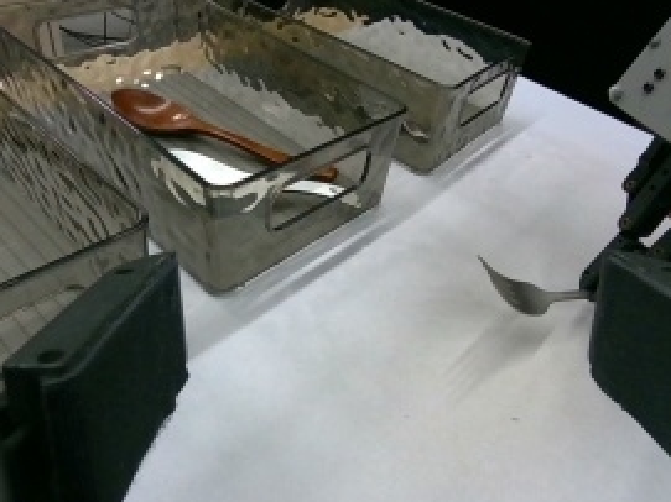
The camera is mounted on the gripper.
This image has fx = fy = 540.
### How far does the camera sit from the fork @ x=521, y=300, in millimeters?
303 millimeters

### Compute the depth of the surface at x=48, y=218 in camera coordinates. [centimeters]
32.6 centimeters

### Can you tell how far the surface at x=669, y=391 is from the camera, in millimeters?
80 millimeters

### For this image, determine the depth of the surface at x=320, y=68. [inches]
14.8 inches

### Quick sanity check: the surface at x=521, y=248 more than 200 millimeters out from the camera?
yes

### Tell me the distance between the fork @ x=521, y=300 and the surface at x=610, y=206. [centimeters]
18.6 centimeters

